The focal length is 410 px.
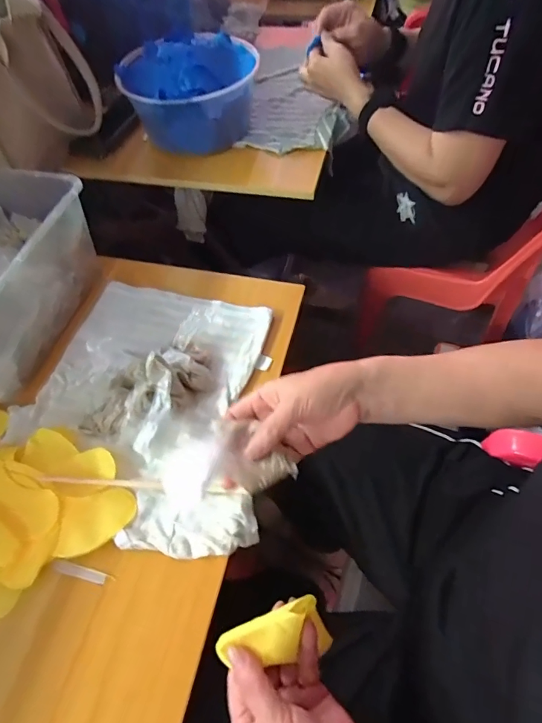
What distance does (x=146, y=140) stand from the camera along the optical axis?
2.363 feet

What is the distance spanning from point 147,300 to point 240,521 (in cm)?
33.1

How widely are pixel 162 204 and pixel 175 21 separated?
42.7cm

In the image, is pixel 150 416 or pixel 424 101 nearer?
pixel 150 416

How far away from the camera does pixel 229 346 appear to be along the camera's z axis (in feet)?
1.779

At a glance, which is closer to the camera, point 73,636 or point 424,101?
point 73,636

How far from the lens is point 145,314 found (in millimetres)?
572

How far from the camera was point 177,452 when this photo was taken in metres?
0.468

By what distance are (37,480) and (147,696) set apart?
0.241 metres

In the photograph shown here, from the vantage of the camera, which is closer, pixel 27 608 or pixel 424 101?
pixel 27 608

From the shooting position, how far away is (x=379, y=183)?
757 mm

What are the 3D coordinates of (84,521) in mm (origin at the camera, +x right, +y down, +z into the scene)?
(-193, 165, 426)

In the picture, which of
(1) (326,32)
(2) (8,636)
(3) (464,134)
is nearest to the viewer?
(2) (8,636)

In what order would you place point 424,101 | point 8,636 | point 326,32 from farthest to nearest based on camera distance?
point 326,32, point 424,101, point 8,636

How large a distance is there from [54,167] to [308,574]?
0.827 m

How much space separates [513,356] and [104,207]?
1098 millimetres

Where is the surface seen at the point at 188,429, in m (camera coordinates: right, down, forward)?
(-0.095, 0.079, 0.475)

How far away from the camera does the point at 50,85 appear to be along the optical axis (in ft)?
2.009

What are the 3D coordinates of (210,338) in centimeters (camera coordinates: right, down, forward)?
(-8.1, -3.1, 55.7)

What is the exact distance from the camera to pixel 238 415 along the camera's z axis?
373 millimetres

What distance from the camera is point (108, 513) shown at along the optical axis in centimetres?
43.0

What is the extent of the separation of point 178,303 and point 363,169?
0.435 m

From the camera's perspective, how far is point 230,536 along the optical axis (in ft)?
1.375
